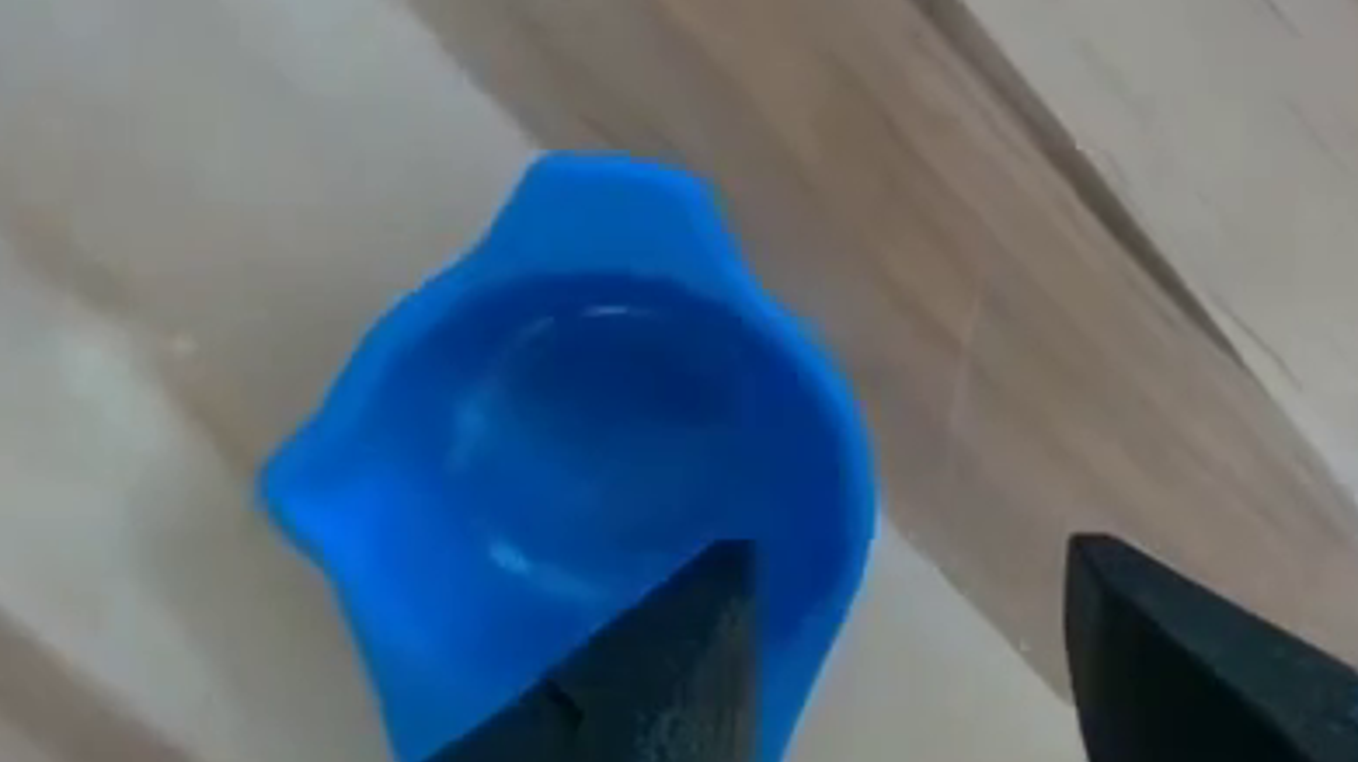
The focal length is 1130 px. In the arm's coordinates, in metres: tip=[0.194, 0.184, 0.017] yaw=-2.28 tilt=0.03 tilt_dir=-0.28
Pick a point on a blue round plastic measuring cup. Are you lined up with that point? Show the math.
Blue round plastic measuring cup: at (597, 513)
Where the gripper would land: (910, 464)
Gap right in the image ~ -0.035 m
Gap up in the image ~ 0.000 m
Image right, in the arm's axes = (cos(yaw), sin(yaw)) = (cos(-2.28), sin(-2.28)) = (-0.651, -0.759)
Image up, in the arm's axes = (-sin(yaw), cos(yaw)) = (0.759, -0.651)
Move = gap right * image right + gap up * image up = -0.035 * (-0.651, -0.759) + 0.000 * (0.759, -0.651) = (0.023, 0.027) m
New position = tip + move = (0.194, 0.184) + (0.023, 0.027) = (0.217, 0.211) m
Length of the move = sqrt(0.023**2 + 0.027**2) = 0.035 m
Lined up (within 0.02 m)? 0.035 >= 0.02, so no
